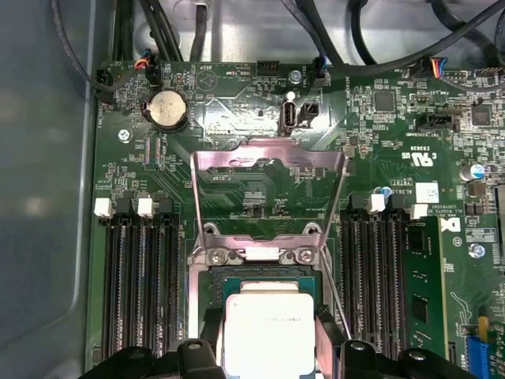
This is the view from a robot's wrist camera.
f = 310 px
The depth of the coin battery is 6.6 inches.
Measured in 3D, the distance from the green memory stick located at column 418, row 285 to the coin battery located at column 167, row 107 is 6.2 inches.
In this image, the depth of the green memory stick is roughly 6.0 inches.
To grasp the coin battery, the gripper must open about 0.9 inches.
